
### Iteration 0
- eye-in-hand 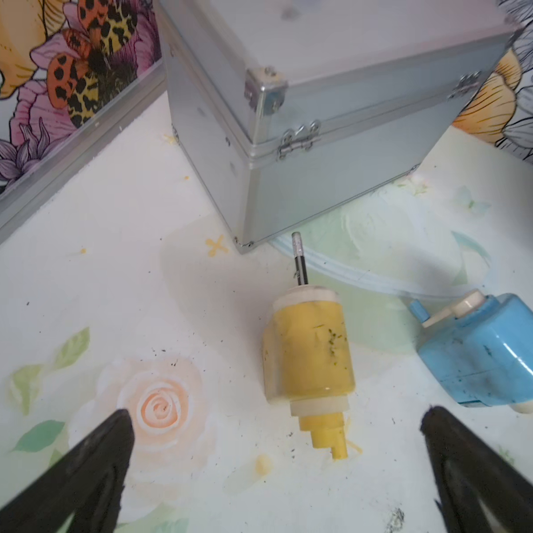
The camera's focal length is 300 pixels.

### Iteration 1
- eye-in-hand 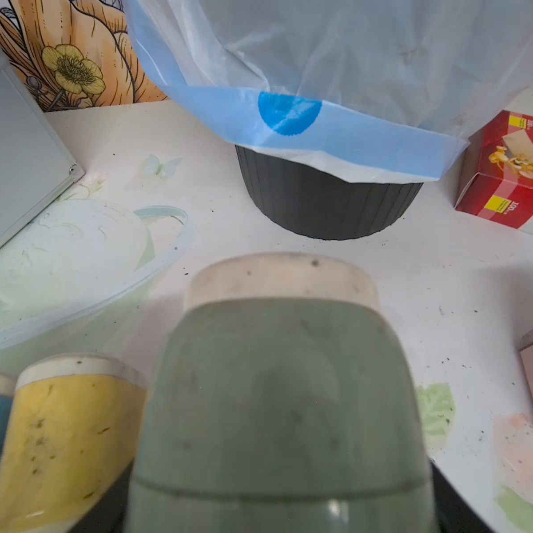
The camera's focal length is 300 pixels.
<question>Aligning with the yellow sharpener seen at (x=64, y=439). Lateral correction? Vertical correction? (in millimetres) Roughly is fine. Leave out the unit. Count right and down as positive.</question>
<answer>(-91, 31)</answer>
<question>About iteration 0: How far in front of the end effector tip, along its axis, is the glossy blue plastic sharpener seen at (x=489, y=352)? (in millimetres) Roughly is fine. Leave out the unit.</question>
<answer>97</answer>
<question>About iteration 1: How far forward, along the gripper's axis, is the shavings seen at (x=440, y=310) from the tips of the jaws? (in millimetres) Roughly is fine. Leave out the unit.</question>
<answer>135</answer>
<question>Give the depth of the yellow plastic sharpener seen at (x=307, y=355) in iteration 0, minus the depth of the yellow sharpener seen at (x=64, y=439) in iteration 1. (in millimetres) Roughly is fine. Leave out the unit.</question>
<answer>47</answer>
